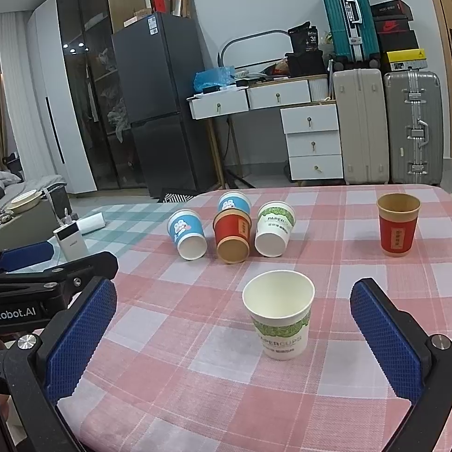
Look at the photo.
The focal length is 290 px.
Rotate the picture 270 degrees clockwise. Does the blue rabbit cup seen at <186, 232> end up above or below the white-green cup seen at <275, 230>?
Below

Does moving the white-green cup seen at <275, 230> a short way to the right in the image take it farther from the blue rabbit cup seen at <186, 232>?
Yes

